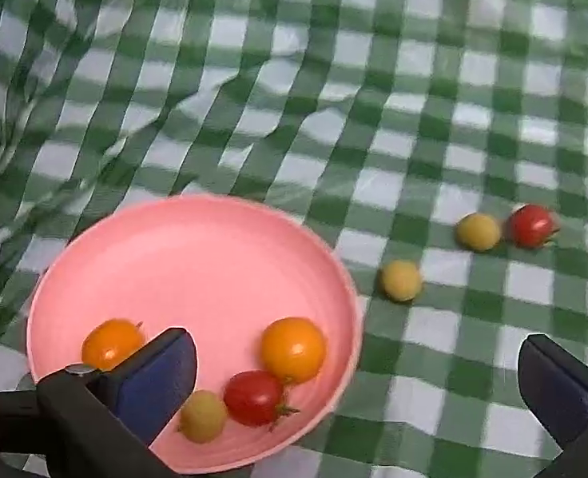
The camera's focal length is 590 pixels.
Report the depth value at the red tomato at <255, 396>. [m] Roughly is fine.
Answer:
roughly 0.31 m
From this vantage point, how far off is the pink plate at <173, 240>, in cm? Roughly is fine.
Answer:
roughly 40 cm
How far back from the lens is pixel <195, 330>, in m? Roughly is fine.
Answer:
roughly 0.36 m
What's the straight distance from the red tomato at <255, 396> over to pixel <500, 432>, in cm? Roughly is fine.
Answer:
roughly 14 cm
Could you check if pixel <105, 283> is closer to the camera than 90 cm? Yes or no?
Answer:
yes
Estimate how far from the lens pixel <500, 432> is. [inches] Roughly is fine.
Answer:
roughly 12 in
